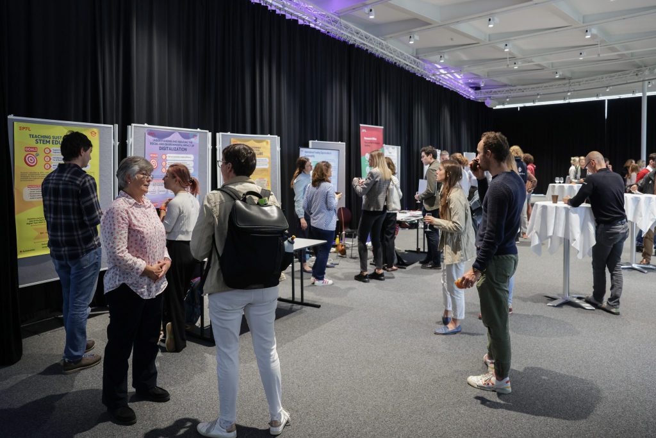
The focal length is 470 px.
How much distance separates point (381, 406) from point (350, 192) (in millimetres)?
6419

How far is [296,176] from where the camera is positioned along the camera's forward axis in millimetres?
6027

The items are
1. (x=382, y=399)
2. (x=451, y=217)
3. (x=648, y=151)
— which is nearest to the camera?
(x=382, y=399)

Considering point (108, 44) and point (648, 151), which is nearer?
point (108, 44)

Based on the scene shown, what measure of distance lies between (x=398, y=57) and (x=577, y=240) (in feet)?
20.5

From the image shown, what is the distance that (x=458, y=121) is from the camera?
13641mm

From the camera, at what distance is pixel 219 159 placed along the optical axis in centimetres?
541

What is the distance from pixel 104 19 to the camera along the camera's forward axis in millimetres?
4410

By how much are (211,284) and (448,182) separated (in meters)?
2.23

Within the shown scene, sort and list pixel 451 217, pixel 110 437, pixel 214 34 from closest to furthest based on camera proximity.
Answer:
1. pixel 110 437
2. pixel 451 217
3. pixel 214 34

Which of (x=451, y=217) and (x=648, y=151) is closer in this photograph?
(x=451, y=217)

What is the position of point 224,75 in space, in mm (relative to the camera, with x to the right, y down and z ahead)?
(-1297, -1798, 5859)

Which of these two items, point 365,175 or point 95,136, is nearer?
point 95,136

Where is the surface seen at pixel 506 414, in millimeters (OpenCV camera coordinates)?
(935, 1023, 2449)

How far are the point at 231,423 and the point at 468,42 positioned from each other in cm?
928

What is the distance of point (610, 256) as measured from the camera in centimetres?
427

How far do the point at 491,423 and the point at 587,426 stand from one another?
0.46 metres

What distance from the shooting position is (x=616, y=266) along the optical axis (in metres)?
4.27

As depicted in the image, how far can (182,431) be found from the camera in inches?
89.3

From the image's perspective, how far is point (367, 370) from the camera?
9.87ft

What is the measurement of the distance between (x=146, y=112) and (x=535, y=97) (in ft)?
41.7

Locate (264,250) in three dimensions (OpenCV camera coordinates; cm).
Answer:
(-28, 14, 204)

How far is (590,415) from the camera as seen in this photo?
243cm
